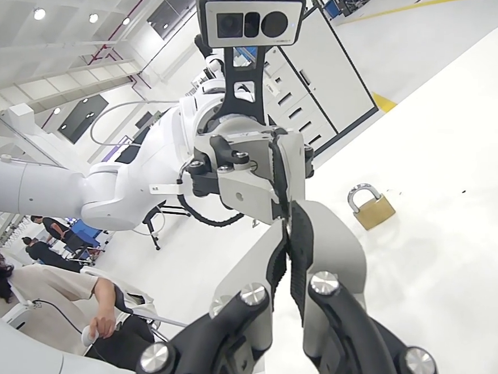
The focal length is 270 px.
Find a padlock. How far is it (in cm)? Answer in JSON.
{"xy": [376, 211], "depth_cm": 34.2}
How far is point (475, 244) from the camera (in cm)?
24.9
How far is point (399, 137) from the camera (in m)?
0.45
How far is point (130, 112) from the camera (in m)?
5.58
